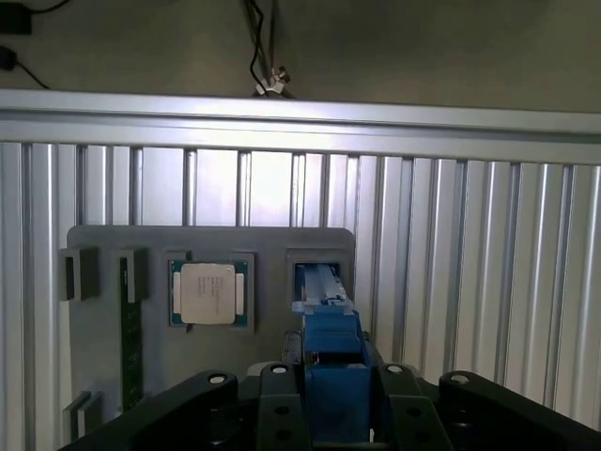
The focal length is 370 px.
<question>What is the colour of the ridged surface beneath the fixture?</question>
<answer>Silver</answer>
<question>In this image, which is closer: point (14, 264) or point (161, 408)?</question>
<answer>point (161, 408)</answer>
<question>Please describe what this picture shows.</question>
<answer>A black and blue robotic gripper is positioned over a grey fixture holding computer components, which rests on a ridged metal surface.</answer>
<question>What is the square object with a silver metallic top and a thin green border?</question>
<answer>A computer processor</answer>
<question>From the camera, how far is the memory stick @ (130, 329)?</question>
<answer>25.4cm</answer>
<question>Not the pixel distance, the real one: how far is point (436, 56) from the square silver chip @ (207, 293)?</question>
<answer>108.6cm</answer>
